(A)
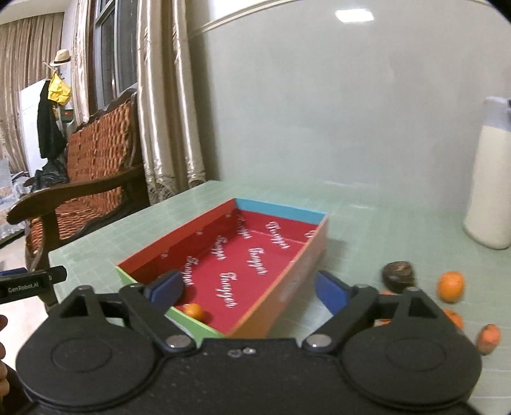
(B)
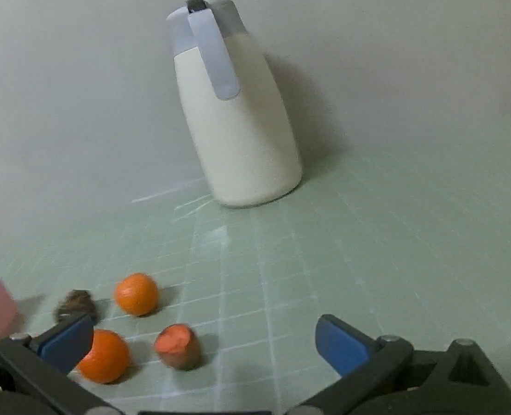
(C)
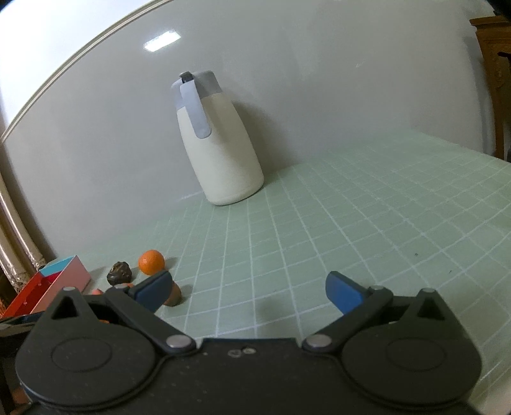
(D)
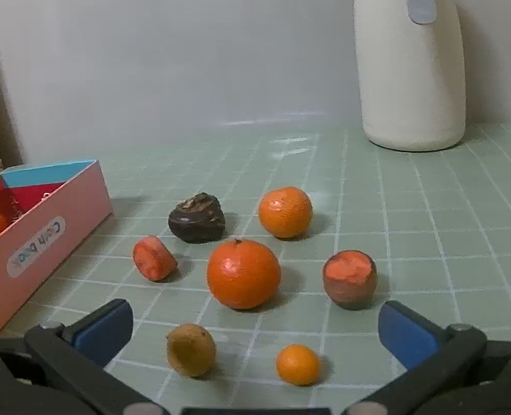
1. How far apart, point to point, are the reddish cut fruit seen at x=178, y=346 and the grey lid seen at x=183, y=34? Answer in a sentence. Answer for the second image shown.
The actual distance between the reddish cut fruit seen at x=178, y=346 and the grey lid seen at x=183, y=34 is close to 33.6 cm.
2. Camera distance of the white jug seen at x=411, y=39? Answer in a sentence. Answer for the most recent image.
The z-distance from the camera to the white jug seen at x=411, y=39 is 33.1 cm.
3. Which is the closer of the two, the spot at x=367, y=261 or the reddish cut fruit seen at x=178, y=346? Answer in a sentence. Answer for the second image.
Looking at the spot at x=367, y=261 and the reddish cut fruit seen at x=178, y=346, the camera sits closer to the reddish cut fruit seen at x=178, y=346.
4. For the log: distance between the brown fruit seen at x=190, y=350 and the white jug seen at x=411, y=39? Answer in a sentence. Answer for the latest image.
The distance from the brown fruit seen at x=190, y=350 to the white jug seen at x=411, y=39 is 34.0 cm.
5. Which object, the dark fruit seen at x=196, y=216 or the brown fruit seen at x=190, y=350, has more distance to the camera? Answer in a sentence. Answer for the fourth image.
Out of the dark fruit seen at x=196, y=216 and the brown fruit seen at x=190, y=350, the one further from the camera is the dark fruit.
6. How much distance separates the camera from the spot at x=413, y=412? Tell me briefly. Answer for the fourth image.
The spot at x=413, y=412 is at a depth of 5.6 cm.
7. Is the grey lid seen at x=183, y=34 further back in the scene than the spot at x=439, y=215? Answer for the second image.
Yes
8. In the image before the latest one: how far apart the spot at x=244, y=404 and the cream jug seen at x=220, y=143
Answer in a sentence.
The distance from the spot at x=244, y=404 to the cream jug seen at x=220, y=143 is 40.6 cm.
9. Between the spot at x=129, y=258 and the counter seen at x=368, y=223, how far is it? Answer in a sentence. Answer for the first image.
The spot at x=129, y=258 lies at a distance from the counter seen at x=368, y=223 of about 38.6 cm.
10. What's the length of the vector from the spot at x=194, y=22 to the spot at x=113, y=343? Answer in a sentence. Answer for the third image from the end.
From the spot at x=194, y=22 to the spot at x=113, y=343 it is 31.3 cm.
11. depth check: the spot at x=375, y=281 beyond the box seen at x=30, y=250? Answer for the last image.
No
